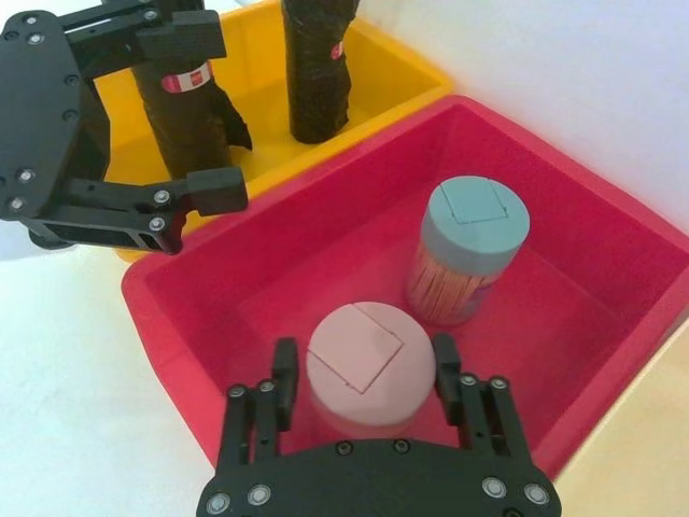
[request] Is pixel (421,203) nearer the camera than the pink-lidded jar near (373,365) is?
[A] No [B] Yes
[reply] [A]
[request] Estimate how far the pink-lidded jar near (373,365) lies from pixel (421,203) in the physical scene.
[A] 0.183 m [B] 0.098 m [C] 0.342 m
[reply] [A]
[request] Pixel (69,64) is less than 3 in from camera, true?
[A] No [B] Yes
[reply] [A]
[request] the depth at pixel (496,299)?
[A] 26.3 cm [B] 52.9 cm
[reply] [A]
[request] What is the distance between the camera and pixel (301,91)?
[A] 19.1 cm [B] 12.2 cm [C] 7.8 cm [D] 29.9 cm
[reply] [D]
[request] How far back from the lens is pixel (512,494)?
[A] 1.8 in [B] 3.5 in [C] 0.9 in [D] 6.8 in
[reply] [B]
